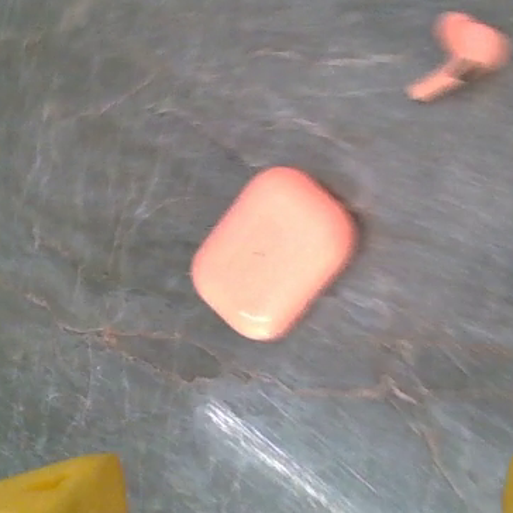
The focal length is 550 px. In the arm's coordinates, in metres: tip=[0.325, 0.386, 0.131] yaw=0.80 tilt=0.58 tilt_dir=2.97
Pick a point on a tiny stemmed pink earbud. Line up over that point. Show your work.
Tiny stemmed pink earbud: pixel (477, 47)
Where the gripper would land: (420, 375)
Offset right in the image ≈ 0.022 m
Offset up in the image ≈ 0.108 m
Image right, in the arm's axes = (cos(yaw), sin(yaw)) = (cos(0.80), sin(0.80)) = (0.697, 0.717)
Image up, in the arm's axes = (-sin(yaw), cos(yaw)) = (-0.717, 0.697)
Move = offset right × image right + offset up × image up = 0.022 × (0.697, 0.717) + 0.108 × (-0.717, 0.697) = (-0.062, 0.091) m
Target = tip + move = (0.325, 0.386) + (-0.062, 0.091) = (0.263, 0.477) m
Length of the move = √((-0.062)² + 0.091²) = 0.110 m
Lined up before moving (within 0.02 m)? 0.110 ≥ 0.02, so no
